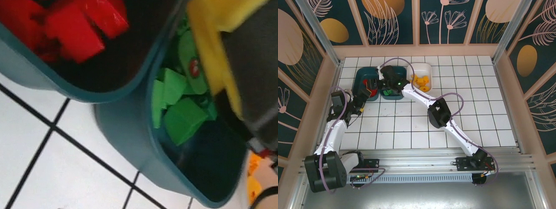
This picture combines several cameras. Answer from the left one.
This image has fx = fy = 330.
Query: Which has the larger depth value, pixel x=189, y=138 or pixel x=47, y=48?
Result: pixel x=189, y=138
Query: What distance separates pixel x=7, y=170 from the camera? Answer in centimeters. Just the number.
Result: 20.7
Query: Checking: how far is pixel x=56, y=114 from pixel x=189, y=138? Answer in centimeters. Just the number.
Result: 16.8
